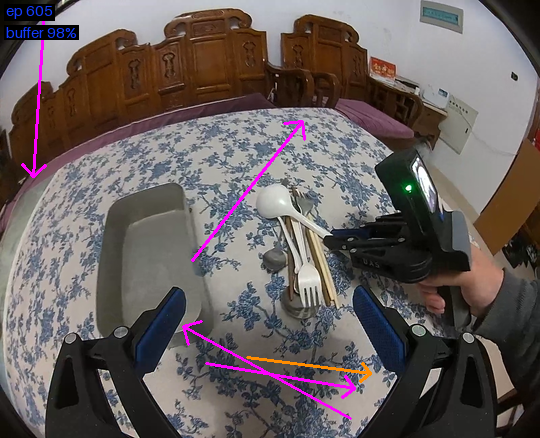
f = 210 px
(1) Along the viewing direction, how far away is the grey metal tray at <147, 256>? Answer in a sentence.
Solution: The z-distance from the camera to the grey metal tray at <147, 256> is 24.9 cm.
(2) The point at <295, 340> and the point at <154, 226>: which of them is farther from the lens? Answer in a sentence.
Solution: Of the point at <295, 340> and the point at <154, 226>, the one farther from the camera is the point at <154, 226>.
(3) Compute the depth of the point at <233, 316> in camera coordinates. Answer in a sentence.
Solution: Seen from the camera, the point at <233, 316> lies at a depth of 21.0 cm.
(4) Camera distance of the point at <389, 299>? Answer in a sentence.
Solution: The depth of the point at <389, 299> is 22.4 cm.
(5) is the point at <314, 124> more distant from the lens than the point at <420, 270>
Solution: Yes
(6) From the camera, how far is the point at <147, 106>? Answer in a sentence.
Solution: Judging by eye, the point at <147, 106> is 90.5 cm from the camera.
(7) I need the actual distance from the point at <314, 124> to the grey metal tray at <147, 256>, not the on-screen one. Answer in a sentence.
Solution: distance from the point at <314, 124> to the grey metal tray at <147, 256> is roughly 54.5 cm
